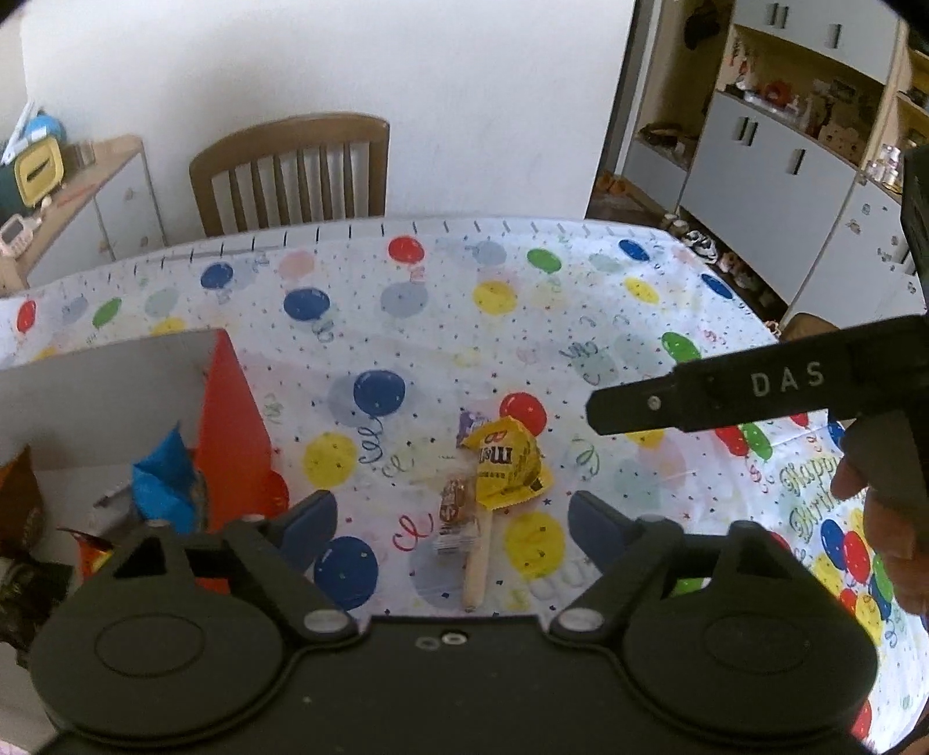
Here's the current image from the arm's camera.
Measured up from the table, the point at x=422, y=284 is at 0.0 centimeters.
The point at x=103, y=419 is 5.0 centimeters above the table.
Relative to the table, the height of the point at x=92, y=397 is 6.9 centimeters.
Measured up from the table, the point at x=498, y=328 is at 0.0 centimeters.
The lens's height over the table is 24.1 centimeters.
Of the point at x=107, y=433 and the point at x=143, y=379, the point at x=143, y=379 is higher.
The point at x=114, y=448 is 2.0 centimeters above the table.
